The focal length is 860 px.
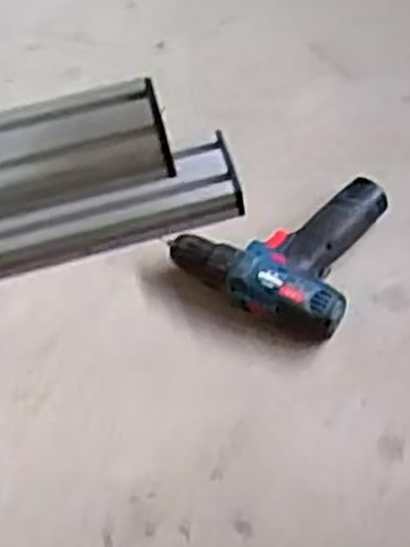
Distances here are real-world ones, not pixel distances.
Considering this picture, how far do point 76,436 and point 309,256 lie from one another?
0.909 feet

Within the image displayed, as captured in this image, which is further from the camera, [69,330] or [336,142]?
[336,142]

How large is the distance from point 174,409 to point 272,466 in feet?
0.357

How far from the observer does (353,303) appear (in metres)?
0.851

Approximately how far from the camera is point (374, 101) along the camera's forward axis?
0.971 metres

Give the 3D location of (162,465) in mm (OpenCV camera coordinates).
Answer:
(-37, 174, 793)

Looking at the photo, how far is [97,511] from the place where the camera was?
777mm

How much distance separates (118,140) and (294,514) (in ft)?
1.465

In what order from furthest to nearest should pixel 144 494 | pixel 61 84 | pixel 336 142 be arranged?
1. pixel 61 84
2. pixel 336 142
3. pixel 144 494

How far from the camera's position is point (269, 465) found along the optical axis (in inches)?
30.71

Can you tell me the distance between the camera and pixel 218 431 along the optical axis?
80.4 centimetres

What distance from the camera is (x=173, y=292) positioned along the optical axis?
2.756ft

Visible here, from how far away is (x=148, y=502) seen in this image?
774 mm

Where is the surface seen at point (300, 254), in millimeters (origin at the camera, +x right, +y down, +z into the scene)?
(94, -19, 841)

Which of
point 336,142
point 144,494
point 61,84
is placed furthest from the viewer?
point 61,84

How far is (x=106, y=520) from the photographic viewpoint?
30.41 inches

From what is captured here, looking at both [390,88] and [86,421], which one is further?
[390,88]

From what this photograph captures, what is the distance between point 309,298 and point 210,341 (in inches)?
4.28

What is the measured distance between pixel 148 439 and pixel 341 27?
552mm

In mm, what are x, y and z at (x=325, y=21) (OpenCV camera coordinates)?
(146, -305, 1032)

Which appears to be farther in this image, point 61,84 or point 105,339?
point 61,84

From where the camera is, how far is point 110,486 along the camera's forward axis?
2.587 ft

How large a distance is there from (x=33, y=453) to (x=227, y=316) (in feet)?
0.714
